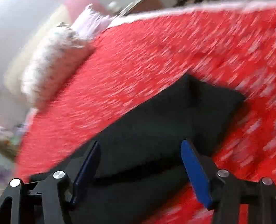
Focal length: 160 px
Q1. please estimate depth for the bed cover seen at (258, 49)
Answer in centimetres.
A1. Depth: 16.3 cm.

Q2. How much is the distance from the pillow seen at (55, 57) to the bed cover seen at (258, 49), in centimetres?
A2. My estimate is 114.3 cm.

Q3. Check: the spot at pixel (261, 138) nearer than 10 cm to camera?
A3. Nope.

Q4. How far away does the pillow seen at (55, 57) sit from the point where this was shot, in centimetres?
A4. Maybe 97.4 cm.

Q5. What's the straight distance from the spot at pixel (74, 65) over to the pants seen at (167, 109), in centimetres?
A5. It comes to 100.8 cm.

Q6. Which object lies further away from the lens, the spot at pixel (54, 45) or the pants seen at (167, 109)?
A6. It's the spot at pixel (54, 45).

